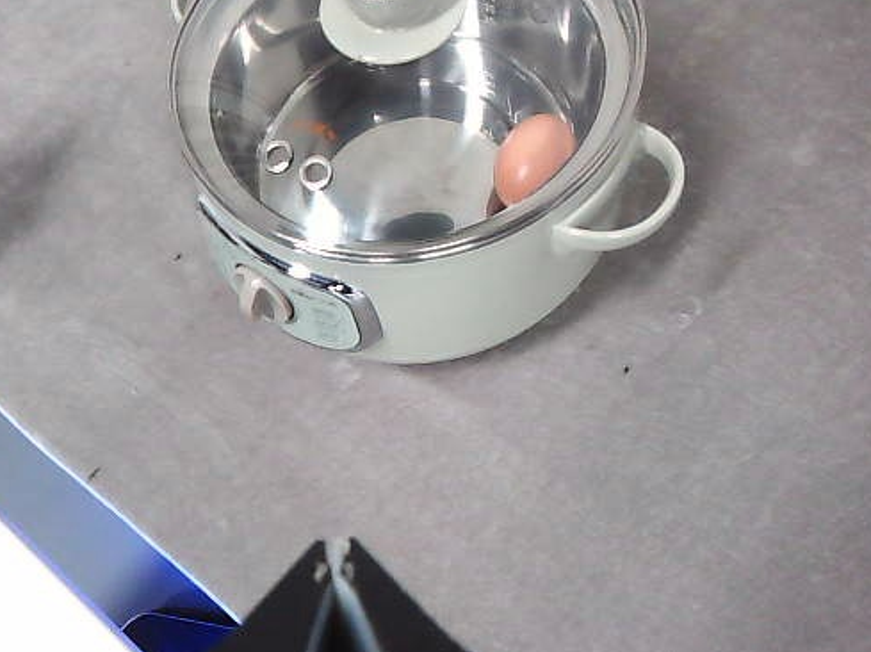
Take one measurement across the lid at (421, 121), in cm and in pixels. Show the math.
Physical size ≈ 22.5 cm
Opposite edges: (179, 121), (629, 121)
Size in the image = 629 − 179 = 450 px
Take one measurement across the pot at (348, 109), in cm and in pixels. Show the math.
Physical size ≈ 23.8 cm
Opposite edges: (193, 171), (683, 171)
Size in the image = 683 − 193 = 490 px
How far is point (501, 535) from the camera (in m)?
0.45
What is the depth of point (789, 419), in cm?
45.0
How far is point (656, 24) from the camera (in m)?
0.56
